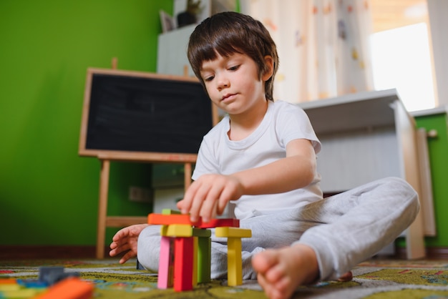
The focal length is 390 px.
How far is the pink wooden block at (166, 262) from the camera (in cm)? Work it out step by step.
Edge pixels: (168, 236), (164, 289)
Physical span ≈ 7.7 cm
Span in pixels = sqrt((168 - 164)^2 + (289 - 236)^2) = 53 px
Depth = focal length * physical span / span in pixels = 390 * 7.7 / 53 = 56.7 cm
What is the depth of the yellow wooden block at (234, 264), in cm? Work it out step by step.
Edge pixels: (235, 237), (234, 286)
Physical span ≈ 7.5 cm
Span in pixels = sqrt((235 - 234)^2 + (286 - 237)^2) = 49 px
Depth = focal length * physical span / span in pixels = 390 * 7.5 / 49 = 59.7 cm
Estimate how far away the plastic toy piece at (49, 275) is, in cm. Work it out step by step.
Edge pixels: (39, 272), (63, 272)
Physical span ≈ 3.3 cm
Span in pixels = 63 - 39 = 24 px
Depth = focal length * physical span / span in pixels = 390 * 3.3 / 24 = 53.6 cm
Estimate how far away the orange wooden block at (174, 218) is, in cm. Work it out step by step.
Edge pixels: (147, 221), (195, 222)
Physical span ≈ 6.7 cm
Span in pixels = sqrt((195 - 147)^2 + (222 - 221)^2) = 48 px
Depth = focal length * physical span / span in pixels = 390 * 6.7 / 48 = 54.4 cm
